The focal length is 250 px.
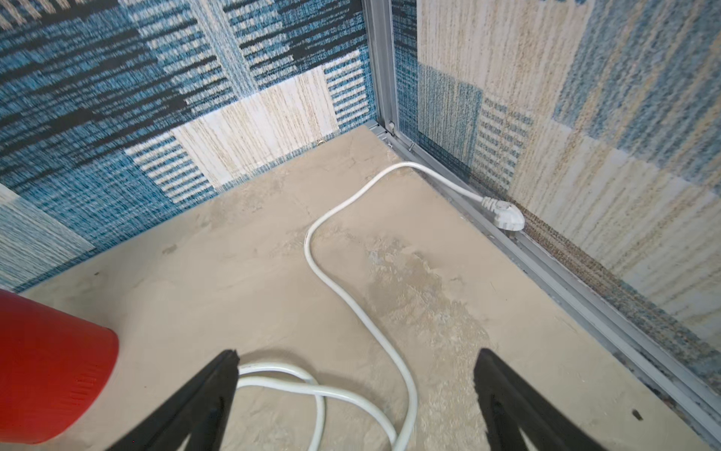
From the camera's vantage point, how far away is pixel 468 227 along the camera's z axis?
0.311 metres

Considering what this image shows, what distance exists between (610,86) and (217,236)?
46.0 cm

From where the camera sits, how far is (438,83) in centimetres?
37.4

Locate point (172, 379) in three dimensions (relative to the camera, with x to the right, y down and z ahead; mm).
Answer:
(-193, 152, 265)

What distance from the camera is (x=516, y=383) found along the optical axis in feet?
0.247

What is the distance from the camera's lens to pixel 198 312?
1.011ft

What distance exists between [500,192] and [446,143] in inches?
4.56

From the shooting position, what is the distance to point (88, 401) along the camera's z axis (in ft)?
0.860

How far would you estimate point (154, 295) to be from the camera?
1.101 ft

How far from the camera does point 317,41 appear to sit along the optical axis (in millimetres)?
416

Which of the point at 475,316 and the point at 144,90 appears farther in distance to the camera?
the point at 144,90

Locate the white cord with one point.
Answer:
(367,322)

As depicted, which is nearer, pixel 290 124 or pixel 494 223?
pixel 494 223

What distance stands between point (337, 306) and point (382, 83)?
388mm

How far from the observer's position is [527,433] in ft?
0.221

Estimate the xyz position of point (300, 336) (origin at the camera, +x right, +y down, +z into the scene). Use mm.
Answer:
(-59, 110, 266)

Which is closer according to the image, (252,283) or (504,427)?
(504,427)

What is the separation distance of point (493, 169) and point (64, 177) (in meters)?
0.608
